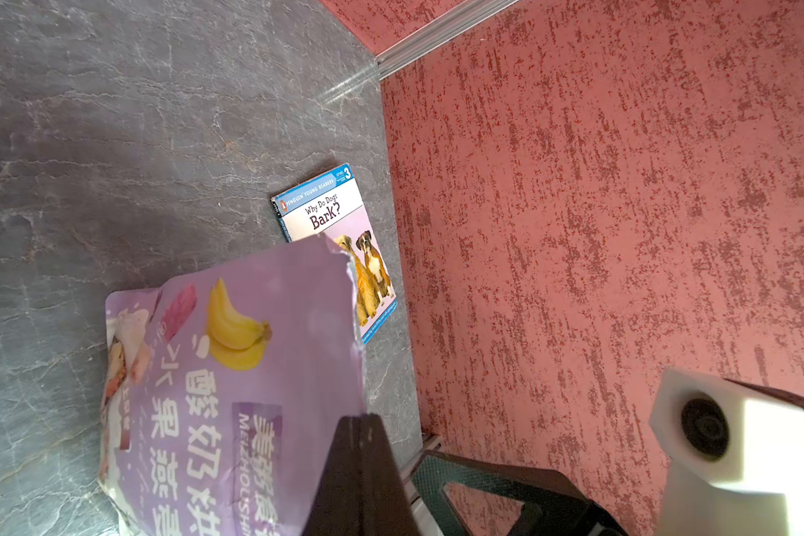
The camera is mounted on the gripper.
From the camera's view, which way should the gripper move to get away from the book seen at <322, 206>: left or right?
right
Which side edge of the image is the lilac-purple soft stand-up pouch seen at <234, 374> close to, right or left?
left
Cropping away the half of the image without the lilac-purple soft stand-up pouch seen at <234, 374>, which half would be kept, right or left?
left
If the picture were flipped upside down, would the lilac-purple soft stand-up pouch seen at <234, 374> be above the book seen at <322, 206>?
yes
